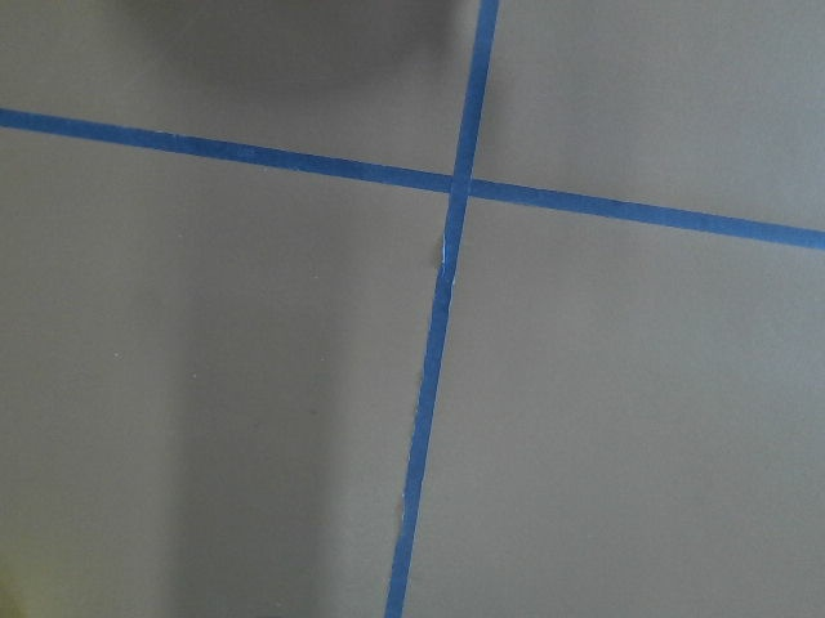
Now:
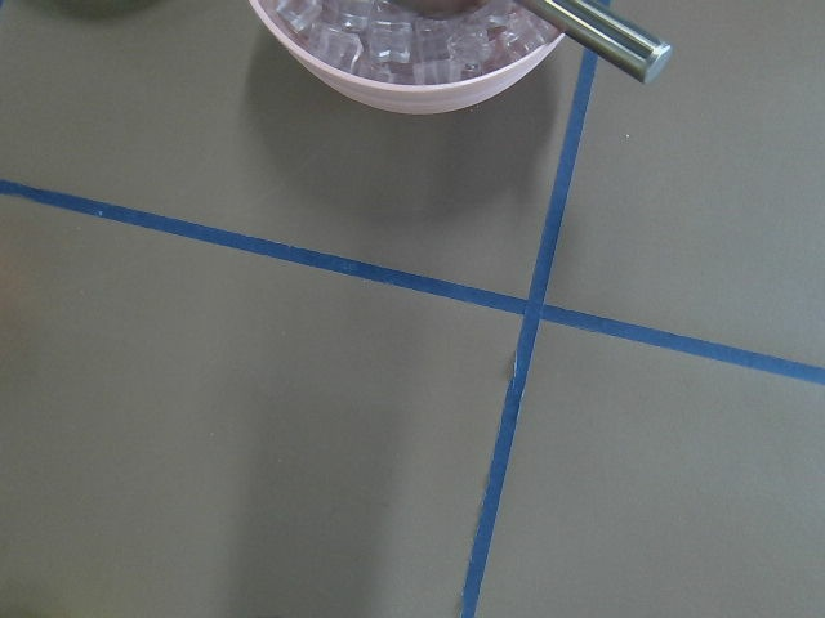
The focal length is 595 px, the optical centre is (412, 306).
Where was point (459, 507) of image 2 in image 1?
[393, 408]
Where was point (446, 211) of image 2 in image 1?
[352, 78]
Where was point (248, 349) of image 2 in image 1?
[143, 258]
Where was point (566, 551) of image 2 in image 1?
[510, 443]
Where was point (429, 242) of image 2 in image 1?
[336, 117]
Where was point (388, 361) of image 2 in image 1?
[302, 258]
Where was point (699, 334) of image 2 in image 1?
[646, 198]
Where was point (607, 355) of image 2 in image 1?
[545, 231]
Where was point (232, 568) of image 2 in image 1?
[159, 490]
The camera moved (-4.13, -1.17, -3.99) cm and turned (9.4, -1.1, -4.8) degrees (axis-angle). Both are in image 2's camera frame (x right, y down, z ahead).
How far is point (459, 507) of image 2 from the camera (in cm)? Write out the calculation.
Same point in image 1: (393, 408)
Lens distortion: small
Without the rotation = (393, 408) rotated by (-9.4, 1.1, 4.8) degrees = (391, 511)
Disparity in x = 391 − 459 = -68 px
Pixels from centre = 391 − 412 = -21 px
Depth = (focal length × move right − pixels from centre × move ahead) / disparity = (595 × (-4.13) − (-21) × (-3.99)) / (-68) = (-2457.35 − 83.79) / (-68) = -2541.14 / (-68) = 37.4 cm
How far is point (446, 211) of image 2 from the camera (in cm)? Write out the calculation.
Same point in image 1: (352, 78)
Lens distortion: small
Without the rotation = (352, 78) rotated by (-9.4, 1.1, 4.8) degrees = (380, 181)
Disparity in x = 380 − 446 = -66 px
Pixels from centre = 380 − 412 = -32 px
Depth = (focal length × move right − pixels from centre × move ahead) / disparity = (595 × (-4.13) − (-32) × (-3.99)) / (-66) = (-2457.35 − 127.68) / (-66) = -2585.03 / (-66) = 39.2 cm
